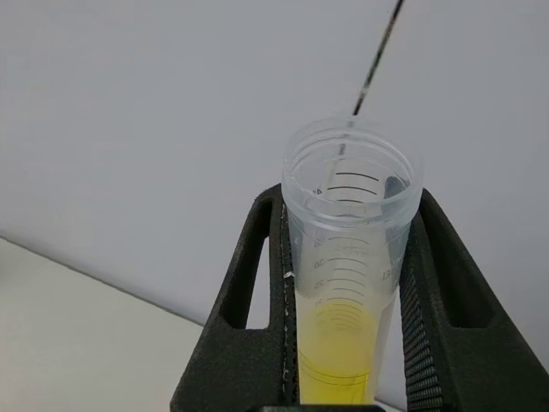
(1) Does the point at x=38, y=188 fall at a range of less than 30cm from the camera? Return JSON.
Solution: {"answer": false}
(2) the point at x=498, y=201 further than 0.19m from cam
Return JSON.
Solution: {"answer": true}
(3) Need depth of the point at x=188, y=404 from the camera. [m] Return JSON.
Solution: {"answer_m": 0.069}
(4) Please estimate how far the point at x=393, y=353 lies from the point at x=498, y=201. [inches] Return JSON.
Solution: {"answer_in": 8.6}
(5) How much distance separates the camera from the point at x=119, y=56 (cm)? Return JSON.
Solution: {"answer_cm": 40.9}
